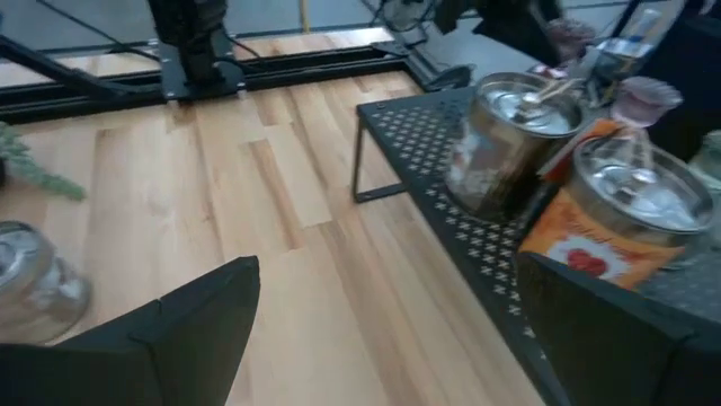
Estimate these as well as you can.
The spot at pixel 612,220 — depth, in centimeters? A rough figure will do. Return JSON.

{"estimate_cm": 19}

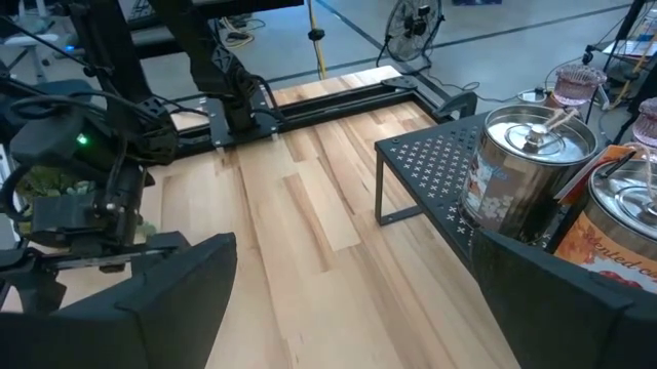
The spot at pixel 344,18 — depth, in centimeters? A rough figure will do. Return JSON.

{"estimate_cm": 372}

